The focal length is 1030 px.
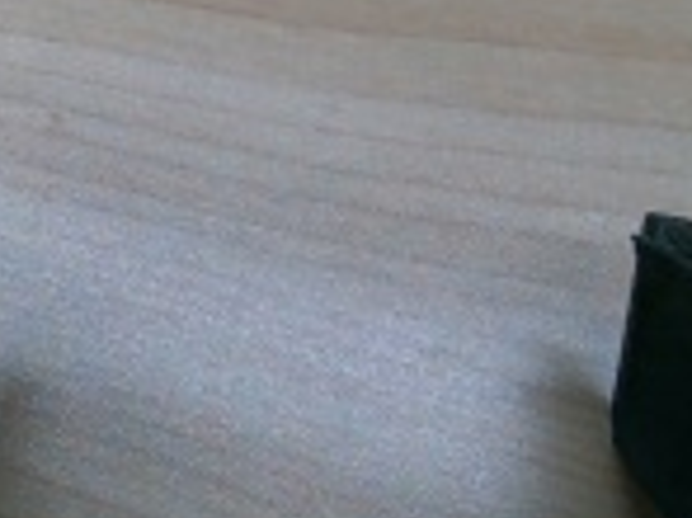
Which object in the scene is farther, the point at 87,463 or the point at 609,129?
the point at 609,129

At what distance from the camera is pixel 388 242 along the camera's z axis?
0.387ft

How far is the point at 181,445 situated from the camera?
104mm

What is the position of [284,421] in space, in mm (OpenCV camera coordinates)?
(-7, 17, 107)

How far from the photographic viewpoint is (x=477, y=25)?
0.14 metres

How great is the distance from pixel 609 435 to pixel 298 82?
0.179 feet

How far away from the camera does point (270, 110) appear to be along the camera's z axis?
125 millimetres

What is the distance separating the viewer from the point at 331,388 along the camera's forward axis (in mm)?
109

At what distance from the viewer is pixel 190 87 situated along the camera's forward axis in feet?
0.41

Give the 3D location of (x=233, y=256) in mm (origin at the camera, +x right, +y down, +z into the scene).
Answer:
(-13, 0, 115)

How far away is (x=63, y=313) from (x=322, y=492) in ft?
0.11

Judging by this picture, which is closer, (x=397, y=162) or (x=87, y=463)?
(x=87, y=463)

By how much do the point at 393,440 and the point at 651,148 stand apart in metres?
0.05

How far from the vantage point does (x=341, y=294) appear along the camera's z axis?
0.375ft

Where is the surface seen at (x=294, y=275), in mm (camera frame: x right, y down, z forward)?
(-6, 2, 115)

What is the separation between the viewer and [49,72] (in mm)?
123

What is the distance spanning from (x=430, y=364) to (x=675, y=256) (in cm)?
3.3

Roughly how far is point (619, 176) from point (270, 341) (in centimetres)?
4.7

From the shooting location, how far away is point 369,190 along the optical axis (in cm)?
12.1
